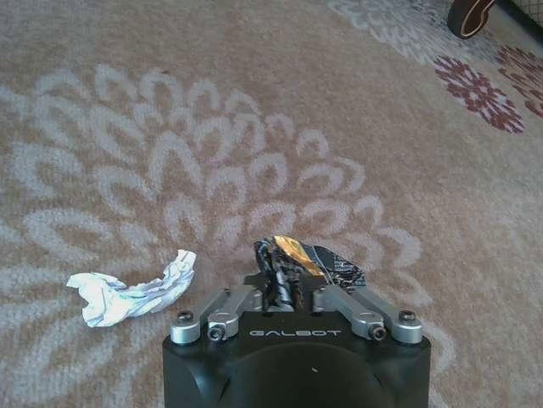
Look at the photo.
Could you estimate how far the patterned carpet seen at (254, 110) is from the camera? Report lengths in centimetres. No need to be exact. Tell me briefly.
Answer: It's roughly 37 cm from the lens.
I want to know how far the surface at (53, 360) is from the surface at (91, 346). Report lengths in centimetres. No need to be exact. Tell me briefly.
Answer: Straight line: 2 cm.
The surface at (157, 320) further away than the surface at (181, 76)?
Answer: Nope
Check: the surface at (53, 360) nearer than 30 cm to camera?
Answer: Yep
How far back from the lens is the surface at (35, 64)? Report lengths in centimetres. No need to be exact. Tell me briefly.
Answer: The depth is 29 cm.
